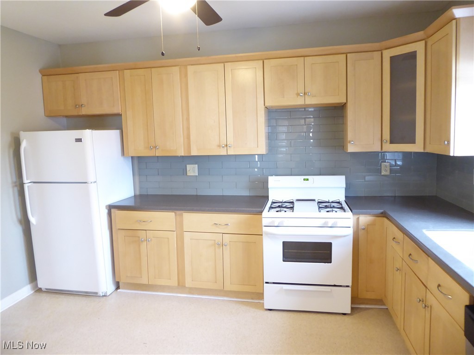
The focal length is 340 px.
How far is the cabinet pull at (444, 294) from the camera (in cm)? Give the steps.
Edge pixels: (437, 285), (450, 299)
Real span ≈ 9.8 cm
Span in the image = √((450 - 437)² + (299 - 285)²) = 19 px
Depth = focal length × real span / span in the image = 340 × 9.8 / 19 = 175.4 cm
